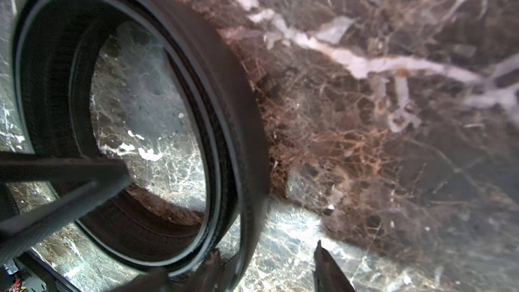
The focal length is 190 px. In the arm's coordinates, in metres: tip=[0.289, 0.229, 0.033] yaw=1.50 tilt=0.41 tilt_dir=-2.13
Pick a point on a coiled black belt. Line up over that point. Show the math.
Coiled black belt: pixel (77, 5)
Where the gripper would land: (279, 228)
Gap right in the image ≈ -0.092 m
Gap up in the image ≈ 0.109 m
Image right, in the arm's axes = (cos(yaw), sin(yaw)) = (cos(1.50), sin(1.50)) = (0.071, 0.997)
Image up, in the arm's axes = (-sin(yaw), cos(yaw)) = (-0.997, 0.071)
Move = gap right × image right + gap up × image up = -0.092 × (0.071, 0.997) + 0.109 × (-0.997, 0.071) = (-0.115, -0.084) m
Target = tip + move = (0.289, 0.229) + (-0.115, -0.084) = (0.174, 0.145) m
Length of the move = √((-0.115)² + (-0.084)²) = 0.142 m
Already lined up (within 0.02 m)? 0.142 ≥ 0.02, so no
